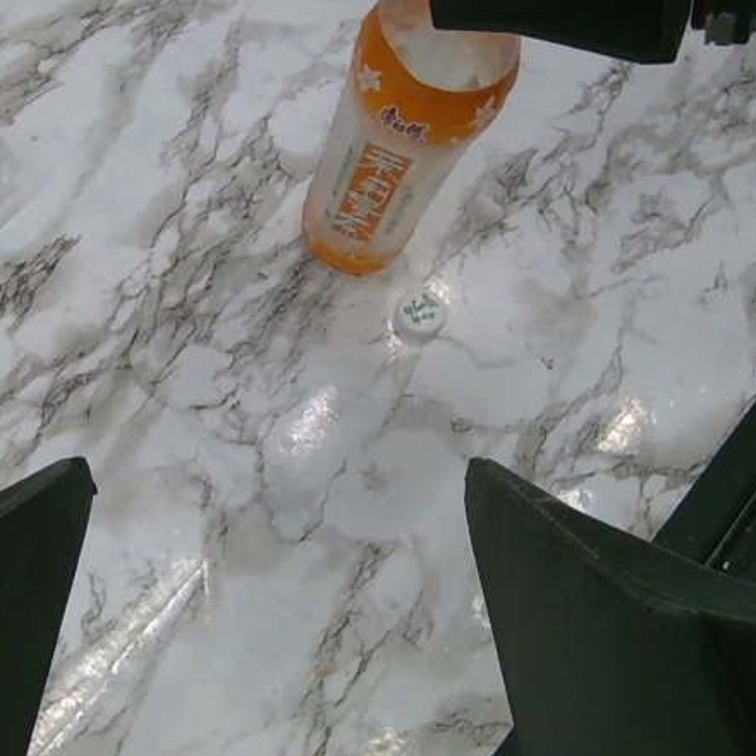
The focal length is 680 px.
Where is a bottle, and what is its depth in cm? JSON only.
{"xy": [426, 90], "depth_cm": 25.0}
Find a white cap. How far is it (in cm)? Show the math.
Location: (420, 318)
Opposite edges: (399, 335), (437, 298)
Apparent size = √((437 - 399)² + (335 - 298)²) = 53 px
Actual size ≈ 3.4 cm
Distance = focal length · actual size / apparent size = 680 · 3.4 / 53 = 43.6 cm
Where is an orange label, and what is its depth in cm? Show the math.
Location: (380, 169)
Opposite edges: (348, 184), (389, 202)
Apparent size = √((389 - 348)² + (202 - 184)²) = 45 px
Actual size ≈ 2.1 cm
Distance = focal length · actual size / apparent size = 680 · 2.1 / 45 = 31.7 cm
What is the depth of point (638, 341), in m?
0.416
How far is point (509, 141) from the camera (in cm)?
45.4
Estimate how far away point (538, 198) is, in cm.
44.2
